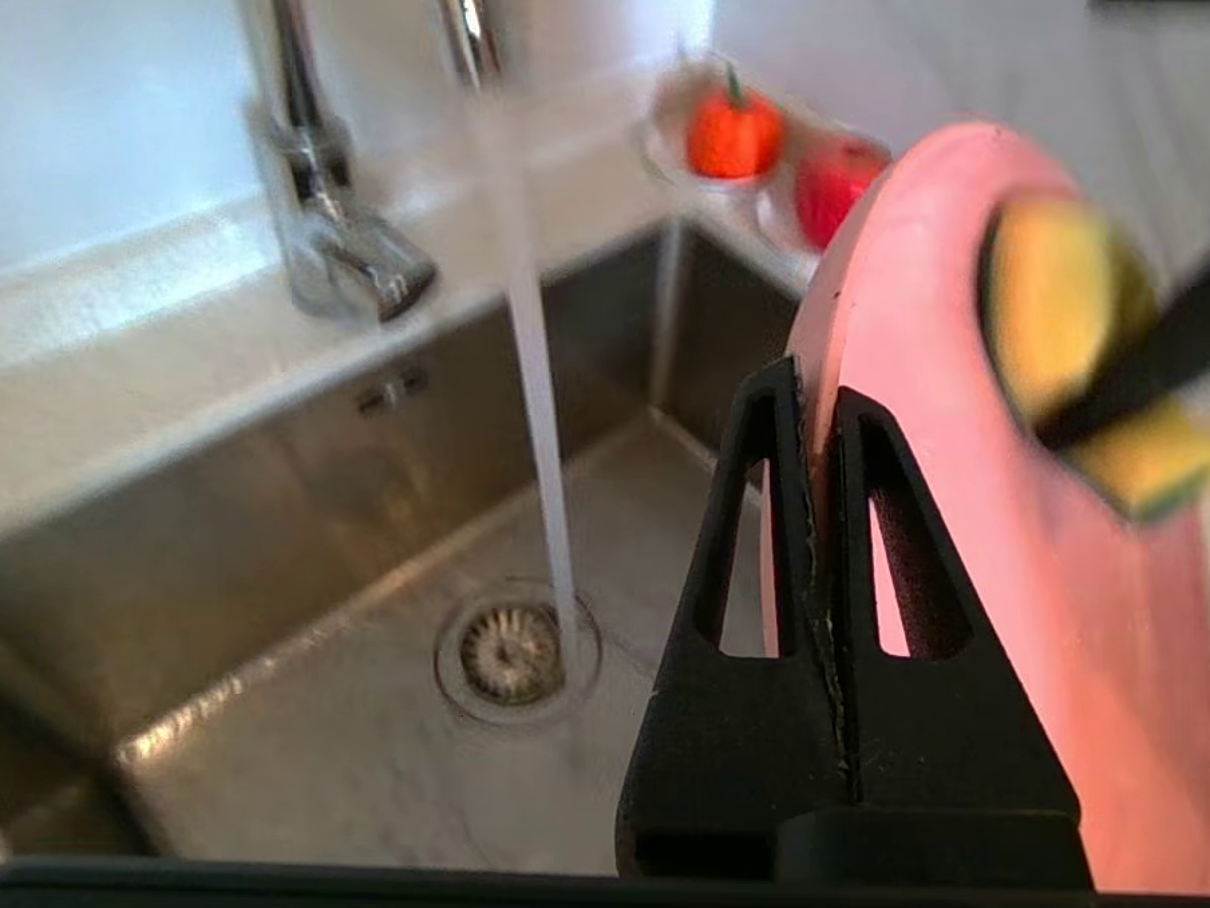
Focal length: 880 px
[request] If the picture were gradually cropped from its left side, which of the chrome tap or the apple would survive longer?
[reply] The apple.
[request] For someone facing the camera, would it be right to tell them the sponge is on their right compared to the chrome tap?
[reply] No.
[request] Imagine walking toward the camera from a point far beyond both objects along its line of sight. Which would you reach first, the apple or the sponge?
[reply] The apple.
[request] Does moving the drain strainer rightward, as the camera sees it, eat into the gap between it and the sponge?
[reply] Yes.
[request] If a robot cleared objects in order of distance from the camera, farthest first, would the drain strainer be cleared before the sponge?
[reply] Yes.
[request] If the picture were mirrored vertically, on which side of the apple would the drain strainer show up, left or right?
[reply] Left.
